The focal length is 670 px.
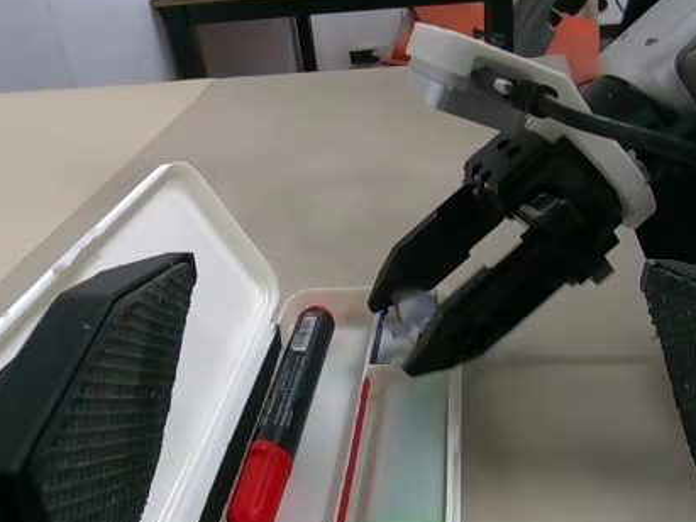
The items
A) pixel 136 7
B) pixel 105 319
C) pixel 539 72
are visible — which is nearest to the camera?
pixel 105 319

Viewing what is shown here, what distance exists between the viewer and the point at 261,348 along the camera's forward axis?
0.295 meters

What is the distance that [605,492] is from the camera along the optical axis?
0.219 m

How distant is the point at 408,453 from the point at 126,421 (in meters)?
0.183

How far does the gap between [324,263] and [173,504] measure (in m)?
0.168

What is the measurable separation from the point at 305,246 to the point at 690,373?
0.307 metres

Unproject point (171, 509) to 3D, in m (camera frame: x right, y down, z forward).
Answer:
(-0.059, 0.083, 0.226)

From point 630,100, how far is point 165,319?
20.8 cm

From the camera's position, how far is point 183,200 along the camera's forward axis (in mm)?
289

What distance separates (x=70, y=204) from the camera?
1.594 ft

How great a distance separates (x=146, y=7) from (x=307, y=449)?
3.367ft

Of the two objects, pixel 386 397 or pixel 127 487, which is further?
pixel 386 397

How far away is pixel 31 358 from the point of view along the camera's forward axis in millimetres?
67

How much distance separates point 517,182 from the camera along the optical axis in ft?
0.763

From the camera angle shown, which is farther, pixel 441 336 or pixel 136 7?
pixel 136 7

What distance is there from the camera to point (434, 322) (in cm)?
25.6

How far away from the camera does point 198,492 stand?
0.235m

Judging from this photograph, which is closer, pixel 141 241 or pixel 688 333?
pixel 688 333

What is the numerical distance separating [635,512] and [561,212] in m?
0.101

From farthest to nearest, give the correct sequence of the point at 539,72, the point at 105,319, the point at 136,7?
the point at 136,7 → the point at 539,72 → the point at 105,319

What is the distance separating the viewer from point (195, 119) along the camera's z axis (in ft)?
2.113

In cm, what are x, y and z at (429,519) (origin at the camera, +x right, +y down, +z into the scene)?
(2.7, 8.6, 22.2)

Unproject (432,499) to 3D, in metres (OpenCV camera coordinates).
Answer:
(0.029, 0.081, 0.229)
